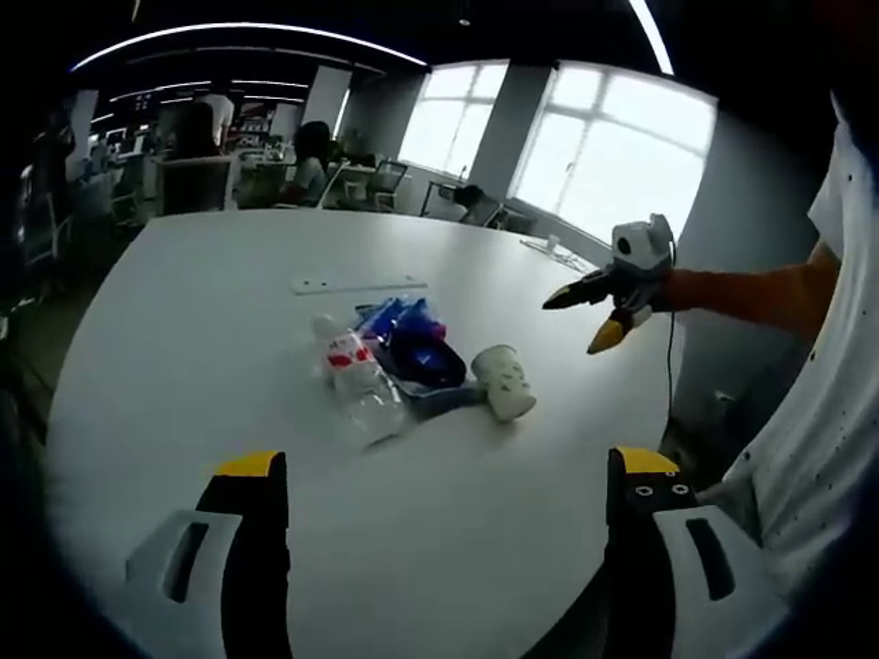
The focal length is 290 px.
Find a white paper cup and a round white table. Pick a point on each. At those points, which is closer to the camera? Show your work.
White paper cup: at (506, 382), depth ≈ 34.3 cm
Round white table: at (206, 357), depth ≈ 26.9 cm
Comparison: 26.9 < 34.3
Closer: round white table
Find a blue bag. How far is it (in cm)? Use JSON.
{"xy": [412, 330], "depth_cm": 40.7}
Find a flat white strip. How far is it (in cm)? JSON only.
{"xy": [346, 286], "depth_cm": 52.2}
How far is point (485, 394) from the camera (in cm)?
38.0
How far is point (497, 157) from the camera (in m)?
2.73
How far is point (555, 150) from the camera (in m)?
2.32
